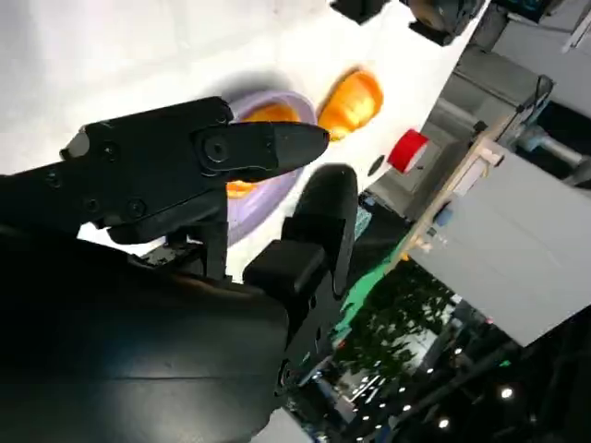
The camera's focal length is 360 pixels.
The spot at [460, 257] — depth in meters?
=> roughly 2.63 meters
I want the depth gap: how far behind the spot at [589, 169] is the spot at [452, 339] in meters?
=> roughly 2.29 meters
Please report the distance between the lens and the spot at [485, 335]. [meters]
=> roughly 4.11 meters
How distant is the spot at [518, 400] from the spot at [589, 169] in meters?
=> roughly 2.93 meters
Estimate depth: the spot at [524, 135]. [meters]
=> roughly 2.19 meters
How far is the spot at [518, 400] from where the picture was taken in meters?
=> roughly 3.80 meters
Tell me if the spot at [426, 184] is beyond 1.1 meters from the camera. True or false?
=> true
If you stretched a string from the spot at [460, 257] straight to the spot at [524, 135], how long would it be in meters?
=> roughly 0.93 meters
